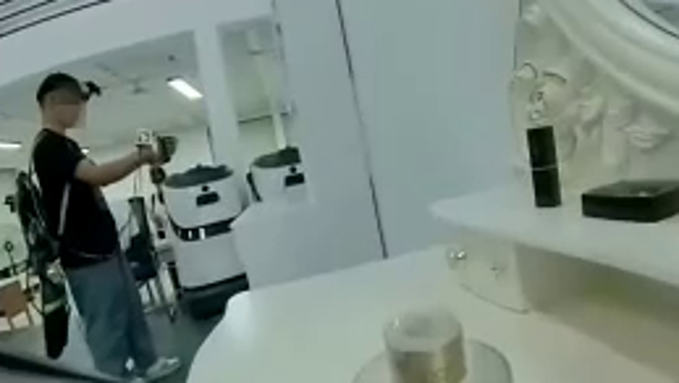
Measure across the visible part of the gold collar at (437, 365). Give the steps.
Physical span ~ 2.7 cm
Opposite edges: (392, 371), (465, 362)
Apparent span = sqrt((465 - 392)**2 + (371 - 362)**2) = 74 px
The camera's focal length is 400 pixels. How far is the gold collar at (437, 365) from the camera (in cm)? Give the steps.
Depth = focal length * physical span / apparent span = 400 * 2.7 / 74 = 14.6 cm
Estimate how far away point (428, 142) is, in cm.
94.9
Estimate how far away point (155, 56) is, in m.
3.511
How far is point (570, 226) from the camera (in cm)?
27.4
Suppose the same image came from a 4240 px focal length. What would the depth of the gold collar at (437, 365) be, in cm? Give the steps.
Depth = focal length * physical span / apparent span = 4240 * 2.7 / 74 = 154.7 cm
